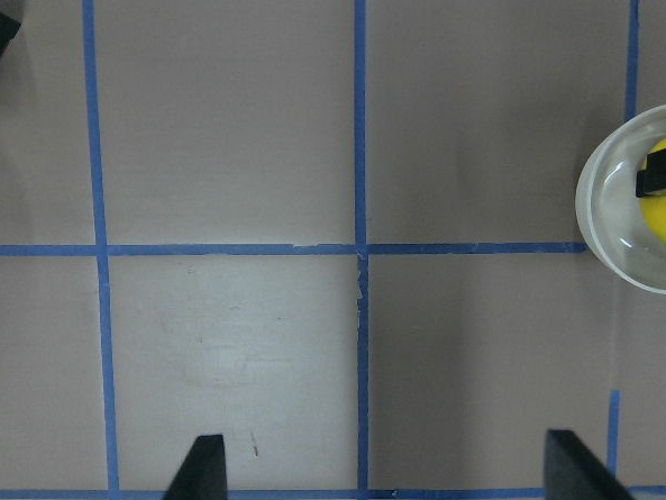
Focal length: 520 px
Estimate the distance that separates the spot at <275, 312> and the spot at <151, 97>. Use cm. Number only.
22.4

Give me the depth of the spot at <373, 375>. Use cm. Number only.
49.2

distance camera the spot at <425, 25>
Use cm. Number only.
46.1

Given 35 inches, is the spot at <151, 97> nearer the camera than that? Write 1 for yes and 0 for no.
1

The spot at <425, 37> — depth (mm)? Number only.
462

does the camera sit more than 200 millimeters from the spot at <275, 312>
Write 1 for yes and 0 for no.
1

